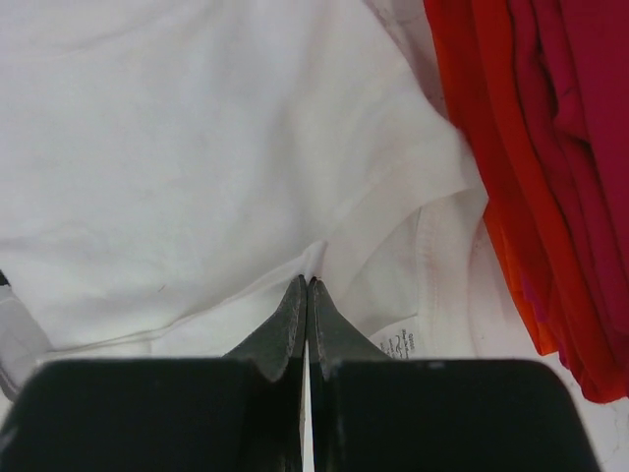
Prompt: What is the distance between the camera and pixel 556,312? Measure in mm. Format: JSON
Response: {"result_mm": 147}

Prompt: Which is farther out, pixel 528,259 or pixel 95,350? Format: JSON
Response: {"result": "pixel 95,350"}

Prompt: Pixel 540,21 is how far from the camera? Measure in mm. Format: JSON
Response: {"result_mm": 120}

Prompt: Can you tell how far pixel 417,263 is from the camera? Measure in mm. Format: JSON
Response: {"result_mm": 189}

Prompt: From the camera, how far is pixel 110,309? Measure in mm. Format: JSON
Response: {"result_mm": 196}

Prompt: depth of pixel 43,258
Measure in mm. Format: JSON
Response: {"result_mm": 193}

Prompt: Compute the norm of the vector from pixel 417,263 to pixel 556,312. Measure in mm. Format: JSON
Response: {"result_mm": 62}

Prompt: distance pixel 95,350 and pixel 110,309
Measure in mm. Format: JSON
Response: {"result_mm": 24}

